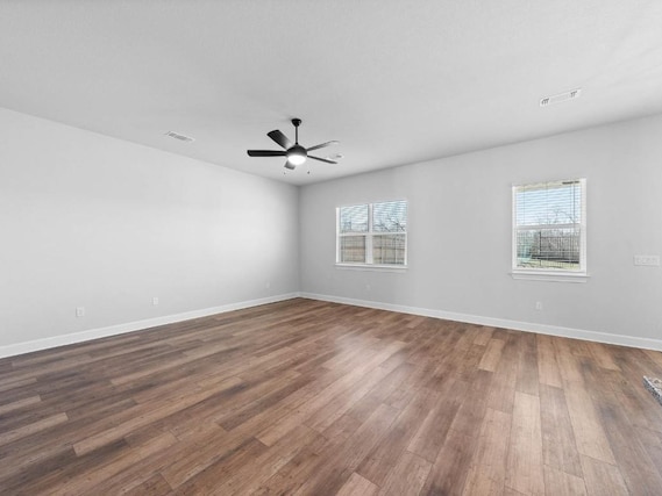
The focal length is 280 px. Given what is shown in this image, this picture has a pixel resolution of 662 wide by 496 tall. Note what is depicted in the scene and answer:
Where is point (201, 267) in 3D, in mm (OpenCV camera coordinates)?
(-2518, 385, 5414)

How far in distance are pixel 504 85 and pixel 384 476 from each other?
3.58m

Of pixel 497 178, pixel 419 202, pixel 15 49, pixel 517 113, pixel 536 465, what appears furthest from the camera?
pixel 419 202

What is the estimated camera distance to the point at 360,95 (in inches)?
120

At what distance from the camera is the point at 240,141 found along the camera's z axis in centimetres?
434

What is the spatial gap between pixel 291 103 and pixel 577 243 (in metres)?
4.47

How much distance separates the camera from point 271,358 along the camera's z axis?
3328 mm

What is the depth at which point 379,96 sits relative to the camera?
10.1ft

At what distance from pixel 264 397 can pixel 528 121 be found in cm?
458

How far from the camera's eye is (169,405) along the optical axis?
2.37m

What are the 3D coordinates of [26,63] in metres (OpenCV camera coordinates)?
(-2.82, -1.71, 2.59)

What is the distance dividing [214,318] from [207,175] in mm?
2782

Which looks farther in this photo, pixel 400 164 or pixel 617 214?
pixel 400 164

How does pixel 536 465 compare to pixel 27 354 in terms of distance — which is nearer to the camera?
pixel 536 465

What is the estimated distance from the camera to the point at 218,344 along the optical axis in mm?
3839

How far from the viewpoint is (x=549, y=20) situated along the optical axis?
79.4 inches

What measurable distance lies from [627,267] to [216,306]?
6.68m

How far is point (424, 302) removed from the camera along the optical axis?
5364 millimetres

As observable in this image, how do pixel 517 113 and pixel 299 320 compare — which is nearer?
pixel 517 113

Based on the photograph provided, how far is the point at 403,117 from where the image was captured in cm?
356

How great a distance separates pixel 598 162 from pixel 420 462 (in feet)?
15.1

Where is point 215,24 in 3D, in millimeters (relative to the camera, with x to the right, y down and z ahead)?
(-878, -1705, 2115)

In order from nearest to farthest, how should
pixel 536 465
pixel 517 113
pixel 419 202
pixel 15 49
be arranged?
pixel 536 465, pixel 15 49, pixel 517 113, pixel 419 202
